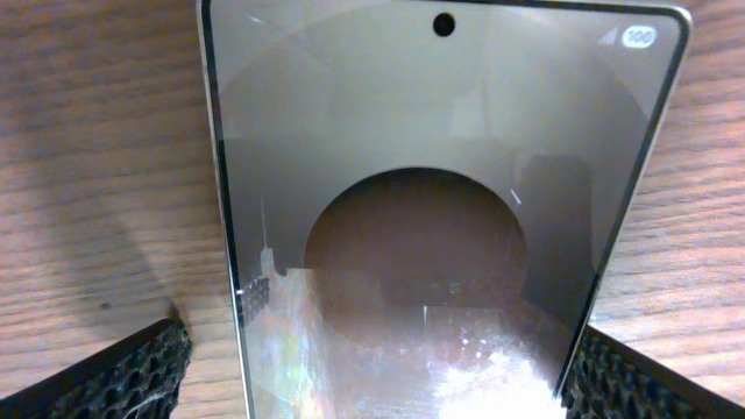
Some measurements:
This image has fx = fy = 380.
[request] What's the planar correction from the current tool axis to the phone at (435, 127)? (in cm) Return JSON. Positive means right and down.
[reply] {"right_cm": 1.3, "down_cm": -5.4}
